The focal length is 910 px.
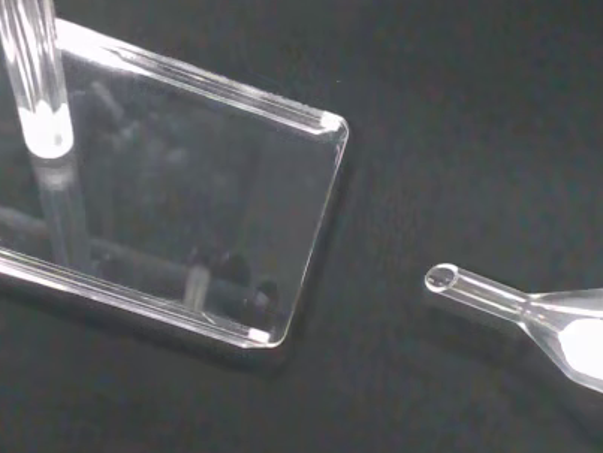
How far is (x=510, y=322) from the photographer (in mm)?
329

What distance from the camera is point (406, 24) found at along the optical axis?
1.234 feet

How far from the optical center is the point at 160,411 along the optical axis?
0.297m

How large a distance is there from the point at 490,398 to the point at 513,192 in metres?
0.083

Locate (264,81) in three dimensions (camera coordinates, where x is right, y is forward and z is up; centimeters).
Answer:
(-1.4, 35.4, 5.6)

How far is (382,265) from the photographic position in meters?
0.330

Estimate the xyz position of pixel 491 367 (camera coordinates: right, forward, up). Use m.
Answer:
(0.067, 0.321, -0.050)

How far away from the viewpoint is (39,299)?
0.306 m

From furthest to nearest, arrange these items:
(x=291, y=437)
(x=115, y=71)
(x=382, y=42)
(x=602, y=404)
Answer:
(x=382, y=42)
(x=115, y=71)
(x=602, y=404)
(x=291, y=437)

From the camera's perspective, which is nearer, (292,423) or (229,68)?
(292,423)

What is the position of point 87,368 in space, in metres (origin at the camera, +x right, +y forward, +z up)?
(-0.070, 0.299, -0.046)

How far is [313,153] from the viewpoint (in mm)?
343

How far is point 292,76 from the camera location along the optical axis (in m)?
0.357

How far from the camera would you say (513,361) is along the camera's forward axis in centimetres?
32.3

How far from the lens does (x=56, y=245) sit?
1.025 ft

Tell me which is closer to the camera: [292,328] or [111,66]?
[292,328]

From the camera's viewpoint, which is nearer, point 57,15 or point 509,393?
point 509,393

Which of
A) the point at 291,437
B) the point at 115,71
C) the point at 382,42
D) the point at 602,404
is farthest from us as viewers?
the point at 382,42

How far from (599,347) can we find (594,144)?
0.294 ft

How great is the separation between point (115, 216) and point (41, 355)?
54 millimetres

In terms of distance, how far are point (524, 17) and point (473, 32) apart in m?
0.025

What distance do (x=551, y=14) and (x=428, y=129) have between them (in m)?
0.083

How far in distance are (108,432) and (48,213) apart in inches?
3.10
